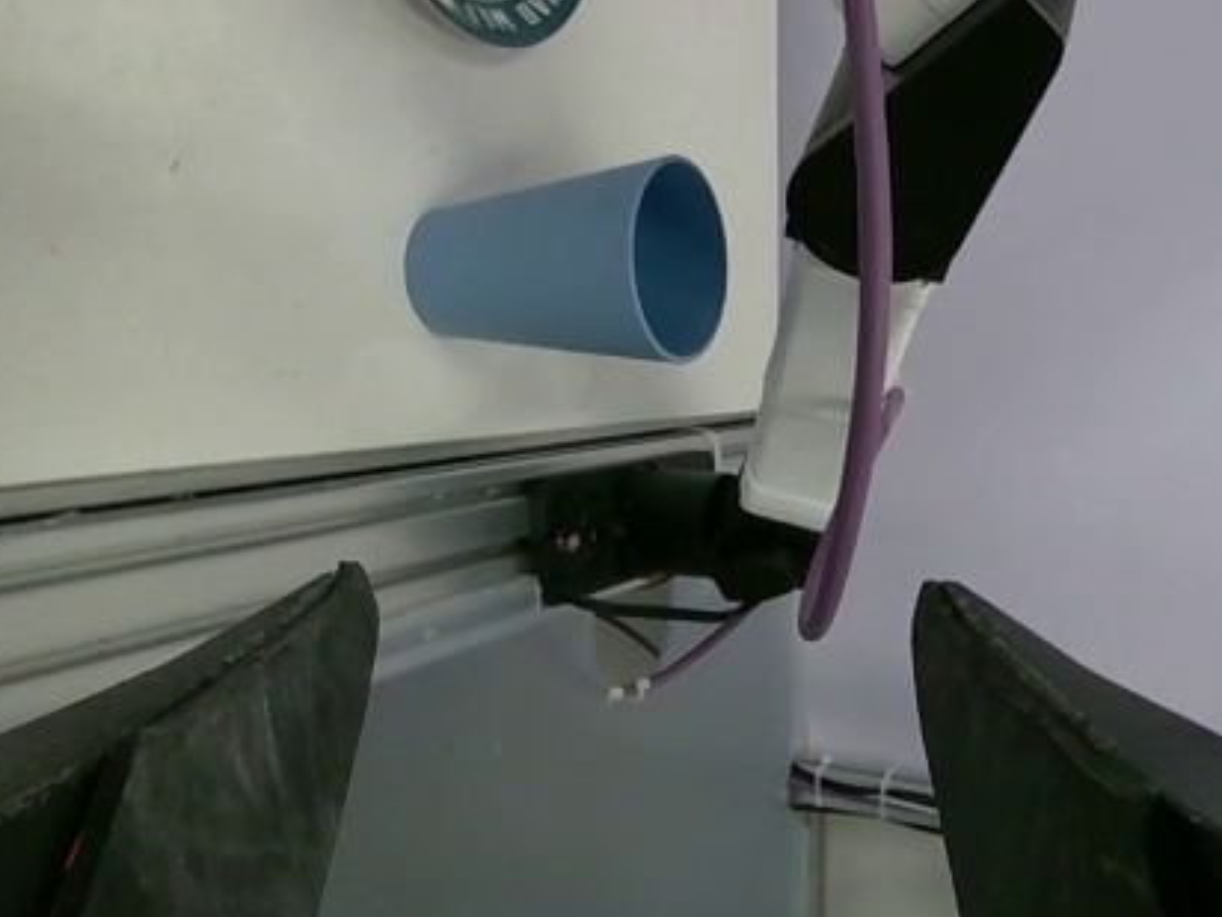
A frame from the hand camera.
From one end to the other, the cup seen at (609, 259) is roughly one hundred forty-four millimetres.
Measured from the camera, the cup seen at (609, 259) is four hundred sixty-one millimetres away.
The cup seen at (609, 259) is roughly seventy-one millimetres across.
